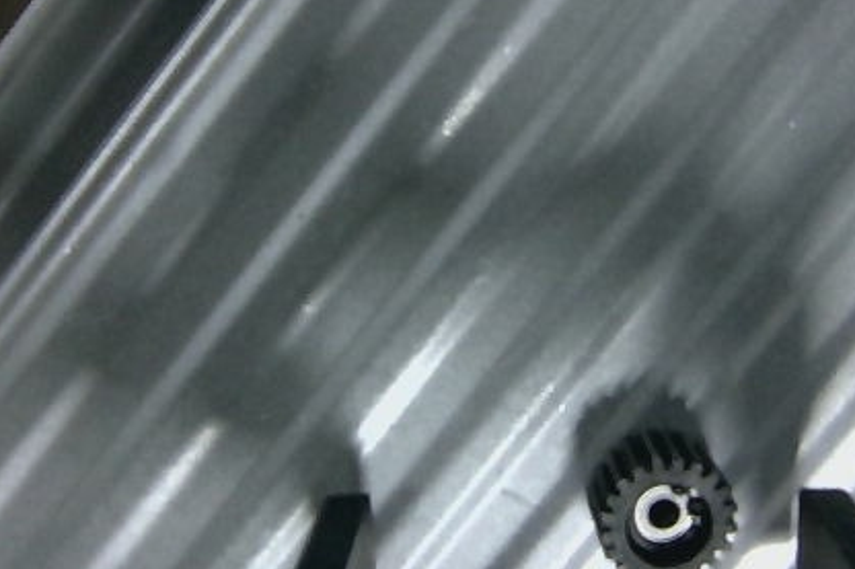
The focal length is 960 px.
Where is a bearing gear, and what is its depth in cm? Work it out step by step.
Location: (660, 498)
Opposite edges: (613, 448), (707, 562)
Size in pixels = √((707 - 613)² + (562 - 448)²) = 148 px
Actual size ≈ 2.2 cm
Depth = focal length × actual size / size in pixels = 960 × 2.2 / 148 = 14.3 cm
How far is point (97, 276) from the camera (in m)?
0.14
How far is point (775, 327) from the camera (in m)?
0.15
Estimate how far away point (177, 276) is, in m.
0.14
